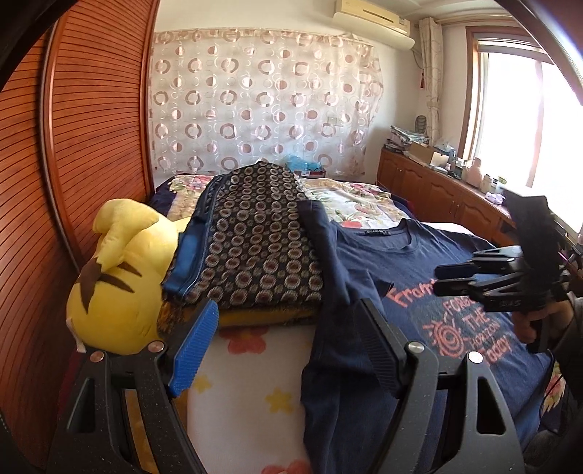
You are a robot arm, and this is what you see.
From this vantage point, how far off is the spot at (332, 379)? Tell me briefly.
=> Somewhere near 6.4 inches.
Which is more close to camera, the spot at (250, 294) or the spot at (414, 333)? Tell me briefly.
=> That's the spot at (250, 294).
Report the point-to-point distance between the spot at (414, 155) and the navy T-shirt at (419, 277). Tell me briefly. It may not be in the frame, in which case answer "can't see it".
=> Best guess: 72.2 inches.
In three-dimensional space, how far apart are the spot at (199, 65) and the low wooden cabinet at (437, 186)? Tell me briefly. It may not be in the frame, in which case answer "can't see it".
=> Just about 86.8 inches.
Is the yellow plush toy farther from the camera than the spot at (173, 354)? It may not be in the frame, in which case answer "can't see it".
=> yes
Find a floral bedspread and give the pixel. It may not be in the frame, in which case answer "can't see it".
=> (357, 201)
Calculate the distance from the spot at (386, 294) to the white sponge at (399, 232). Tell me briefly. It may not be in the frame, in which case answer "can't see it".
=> can't see it
